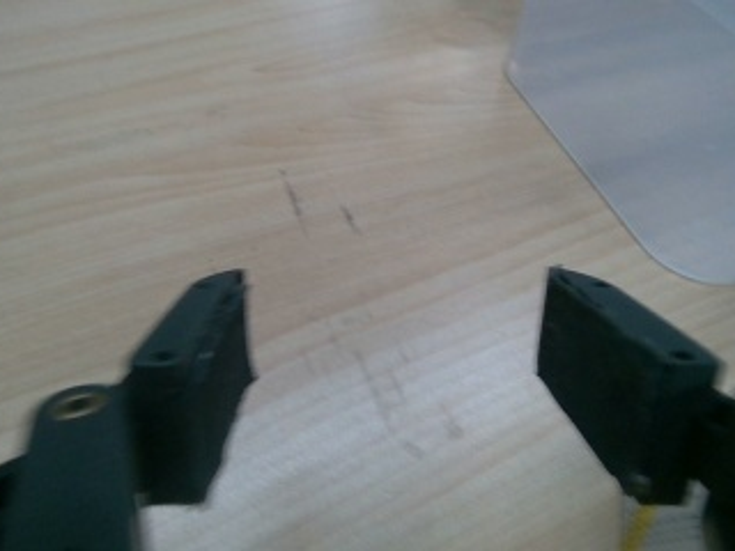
Q1. Let me know the depth of the point at (660, 526).
A1. 17 cm.

Q2. Can you see whether the point at (217, 322) or the point at (586, 458) is farther from the camera?
A2. The point at (586, 458).

Q3. Straight-line distance, the point at (586, 458) to the point at (217, 322)?
A3. 15 cm.

Q4. What's the depth to the point at (97, 67)?
A4. 27 cm.

Q5. Give me the depth of the point at (44, 95).
A5. 25 cm.

Q6. Is it more than 11 cm from the camera to the point at (127, 226)? Reply YES or NO.
A6. YES.

